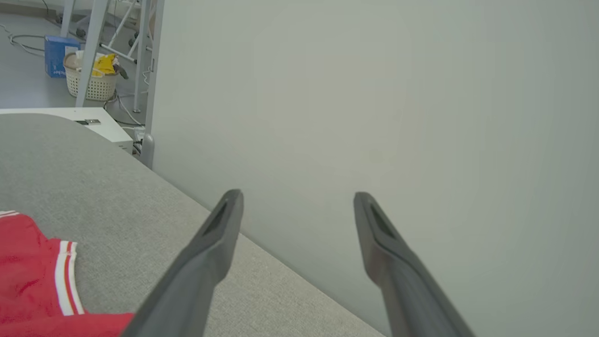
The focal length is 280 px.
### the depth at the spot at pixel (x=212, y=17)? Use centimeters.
57.0 centimeters

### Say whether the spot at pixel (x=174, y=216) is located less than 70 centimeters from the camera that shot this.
yes

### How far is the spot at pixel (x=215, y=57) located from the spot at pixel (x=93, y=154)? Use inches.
12.2 inches

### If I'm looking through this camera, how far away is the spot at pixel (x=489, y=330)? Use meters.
0.462 meters

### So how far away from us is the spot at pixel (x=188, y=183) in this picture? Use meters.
0.757 meters

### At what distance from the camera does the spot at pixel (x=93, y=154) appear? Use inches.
17.5 inches

